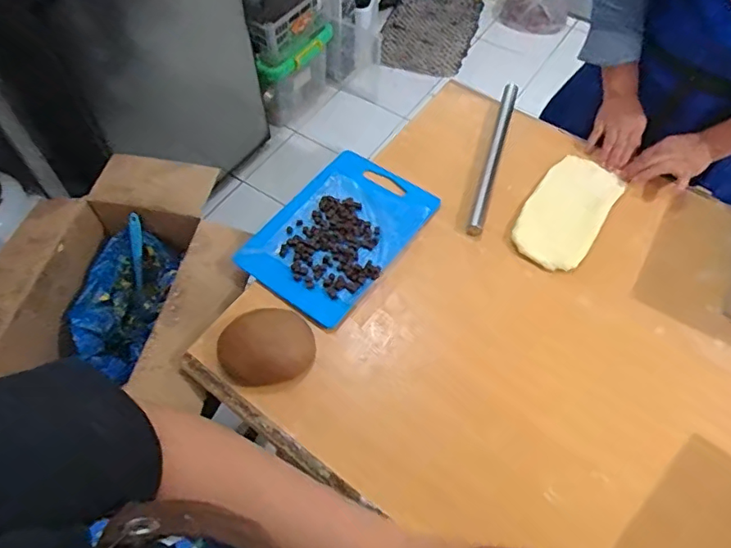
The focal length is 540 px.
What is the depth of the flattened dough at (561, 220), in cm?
85.8
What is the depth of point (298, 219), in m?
0.830
